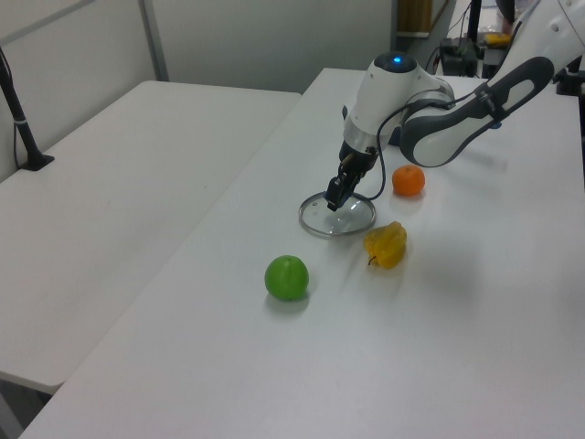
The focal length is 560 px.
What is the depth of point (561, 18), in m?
0.81
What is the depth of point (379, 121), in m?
0.98
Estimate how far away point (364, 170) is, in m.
1.08
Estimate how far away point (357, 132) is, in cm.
101.1
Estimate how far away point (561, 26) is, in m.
0.82
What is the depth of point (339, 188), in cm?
108.1
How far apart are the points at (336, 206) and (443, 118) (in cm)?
33.3
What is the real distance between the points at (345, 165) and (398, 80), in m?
0.21
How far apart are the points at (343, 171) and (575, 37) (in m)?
0.45
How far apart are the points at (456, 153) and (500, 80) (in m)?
0.13
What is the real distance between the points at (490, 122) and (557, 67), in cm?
12.2
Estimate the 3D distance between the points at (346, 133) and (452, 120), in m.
0.22
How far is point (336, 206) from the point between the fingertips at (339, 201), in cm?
4.2
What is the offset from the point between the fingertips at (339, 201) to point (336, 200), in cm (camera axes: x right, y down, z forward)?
-1.2, 0.1, -8.1
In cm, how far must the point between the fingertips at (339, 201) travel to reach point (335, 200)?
8.5
